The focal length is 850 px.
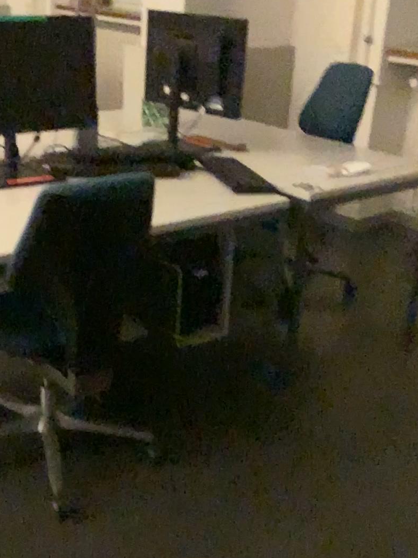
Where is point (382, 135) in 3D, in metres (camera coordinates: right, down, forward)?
(0.99, -0.82, 4.94)

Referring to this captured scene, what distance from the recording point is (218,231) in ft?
10.0

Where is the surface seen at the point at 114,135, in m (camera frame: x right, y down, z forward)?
(-0.40, -0.60, 3.57)

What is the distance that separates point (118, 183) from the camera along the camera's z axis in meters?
2.21

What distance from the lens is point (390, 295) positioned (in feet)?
13.4

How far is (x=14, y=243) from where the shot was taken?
2.19 meters

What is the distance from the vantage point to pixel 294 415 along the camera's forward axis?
2974 mm

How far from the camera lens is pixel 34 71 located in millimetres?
2771

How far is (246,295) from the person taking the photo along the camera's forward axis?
346 centimetres

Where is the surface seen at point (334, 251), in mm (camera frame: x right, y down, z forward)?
(683, -148, 4673)

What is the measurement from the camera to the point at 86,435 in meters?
2.70

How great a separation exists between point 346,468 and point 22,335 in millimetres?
1092

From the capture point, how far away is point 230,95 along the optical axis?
3.41 meters
